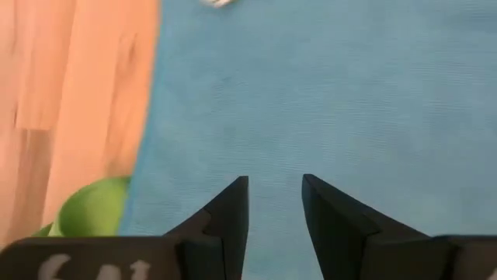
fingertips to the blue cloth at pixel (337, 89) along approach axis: 89 millimetres
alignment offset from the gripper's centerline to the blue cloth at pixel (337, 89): right by 53 millimetres, up by 29 millimetres
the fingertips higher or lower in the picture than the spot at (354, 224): higher
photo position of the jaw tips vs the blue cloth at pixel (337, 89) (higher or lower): lower
